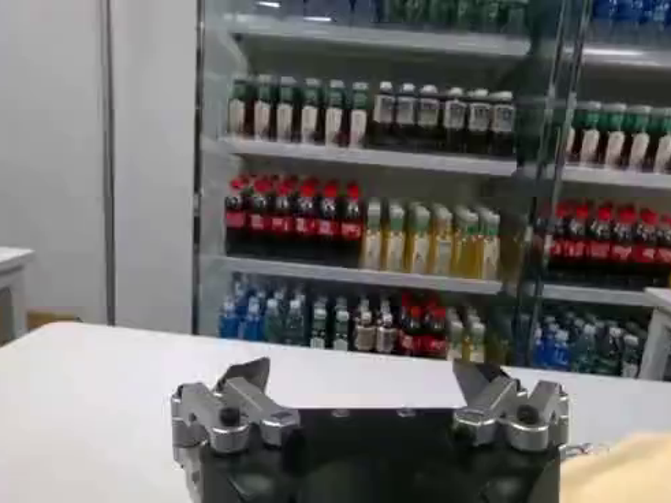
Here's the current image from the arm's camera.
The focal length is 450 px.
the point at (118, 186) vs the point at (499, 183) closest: The point at (499, 183).
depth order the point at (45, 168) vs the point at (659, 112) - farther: The point at (45, 168).
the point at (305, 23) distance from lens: 1.3m.
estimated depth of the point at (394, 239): 1.4m.
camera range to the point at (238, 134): 1.4m.
